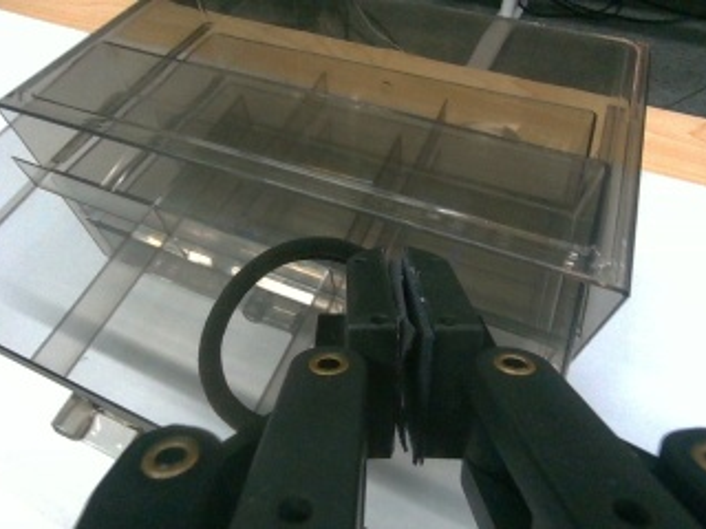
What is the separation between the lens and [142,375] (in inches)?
9.11

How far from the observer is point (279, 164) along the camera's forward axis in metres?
0.163

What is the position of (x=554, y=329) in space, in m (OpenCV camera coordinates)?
(0.062, 0.020, 0.147)

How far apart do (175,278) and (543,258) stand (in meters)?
0.194

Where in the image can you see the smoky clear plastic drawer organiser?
(343,166)

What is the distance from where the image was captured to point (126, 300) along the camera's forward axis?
25.6 centimetres

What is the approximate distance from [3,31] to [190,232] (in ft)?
1.334

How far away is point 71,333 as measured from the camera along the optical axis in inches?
6.17

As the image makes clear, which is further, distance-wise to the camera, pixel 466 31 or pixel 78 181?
pixel 466 31

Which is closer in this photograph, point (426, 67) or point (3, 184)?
point (3, 184)

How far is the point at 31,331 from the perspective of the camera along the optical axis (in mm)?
247

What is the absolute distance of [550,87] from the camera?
21.3cm

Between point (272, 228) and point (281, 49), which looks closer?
point (272, 228)

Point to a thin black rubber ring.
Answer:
[221, 331]

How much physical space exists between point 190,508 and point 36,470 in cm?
20.9

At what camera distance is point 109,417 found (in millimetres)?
135

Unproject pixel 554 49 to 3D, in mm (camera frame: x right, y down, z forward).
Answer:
(87, -93, 207)

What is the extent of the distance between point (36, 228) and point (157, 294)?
101 millimetres

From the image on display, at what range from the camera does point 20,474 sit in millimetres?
206
